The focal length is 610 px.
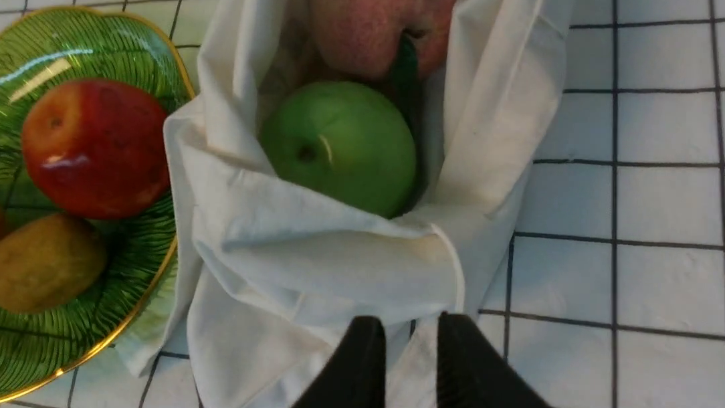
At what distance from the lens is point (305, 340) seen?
0.318 meters

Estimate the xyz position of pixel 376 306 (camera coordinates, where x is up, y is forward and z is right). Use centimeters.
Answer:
(-4.5, 26.8, 0.6)

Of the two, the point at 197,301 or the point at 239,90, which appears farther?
the point at 197,301

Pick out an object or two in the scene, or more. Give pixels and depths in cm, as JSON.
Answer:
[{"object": "soft off-white cloth bag", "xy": [323, 265], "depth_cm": 25.4}, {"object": "pale pink peach-like fruit", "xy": [376, 11], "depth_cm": 30.4}, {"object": "white checkered tablecloth", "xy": [670, 205], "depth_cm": 29.6}, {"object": "smooth round green apple", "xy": [339, 146], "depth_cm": 27.6}]

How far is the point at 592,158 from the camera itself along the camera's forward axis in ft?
1.035

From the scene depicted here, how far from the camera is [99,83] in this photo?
348mm

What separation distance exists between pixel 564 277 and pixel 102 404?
0.268 metres

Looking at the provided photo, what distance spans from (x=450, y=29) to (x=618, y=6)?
10.7 centimetres

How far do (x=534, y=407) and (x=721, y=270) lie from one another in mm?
246

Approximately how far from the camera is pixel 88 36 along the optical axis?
412 mm

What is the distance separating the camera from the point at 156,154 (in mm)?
353

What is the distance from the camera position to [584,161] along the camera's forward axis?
316mm

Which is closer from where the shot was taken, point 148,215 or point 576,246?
point 576,246

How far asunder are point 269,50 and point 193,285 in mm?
138

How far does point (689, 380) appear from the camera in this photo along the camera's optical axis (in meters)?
0.269

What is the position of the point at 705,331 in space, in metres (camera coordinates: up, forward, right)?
(-0.058, 0.273, 0.157)

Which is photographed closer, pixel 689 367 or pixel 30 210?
pixel 689 367

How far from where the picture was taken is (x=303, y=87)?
0.298 meters
